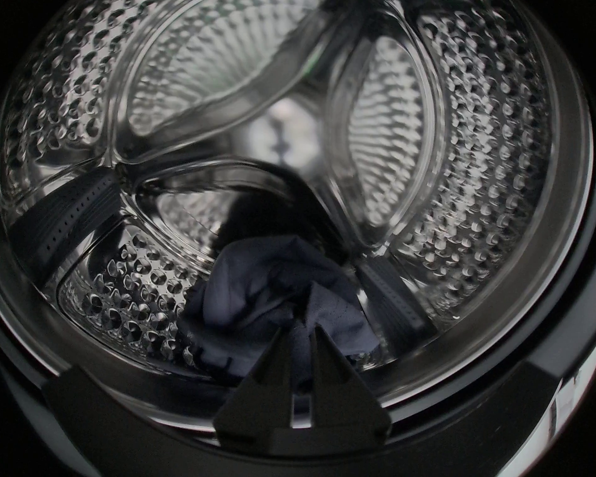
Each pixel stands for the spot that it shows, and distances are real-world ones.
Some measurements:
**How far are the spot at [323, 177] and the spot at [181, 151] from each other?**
187 mm.

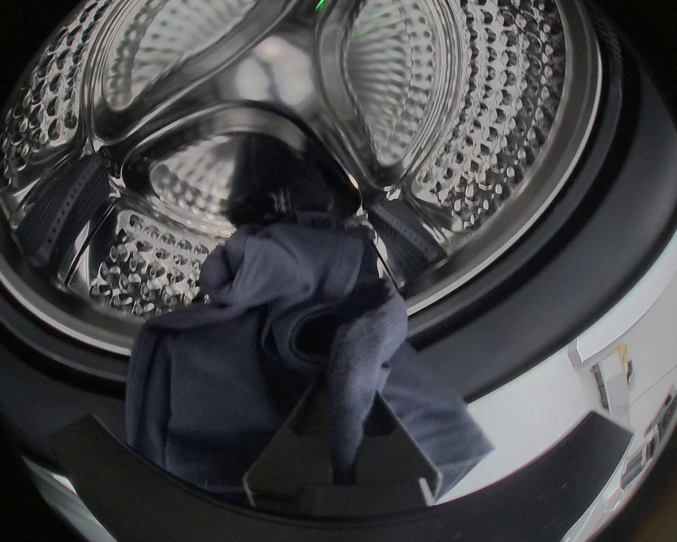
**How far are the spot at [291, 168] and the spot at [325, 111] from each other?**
93 mm.

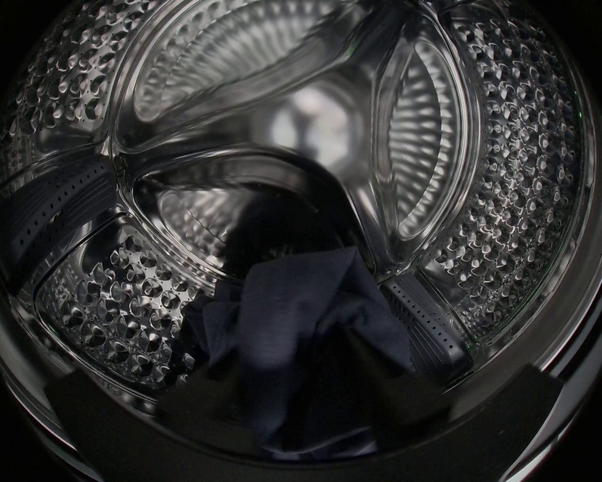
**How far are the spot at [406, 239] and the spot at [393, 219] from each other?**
49 mm.

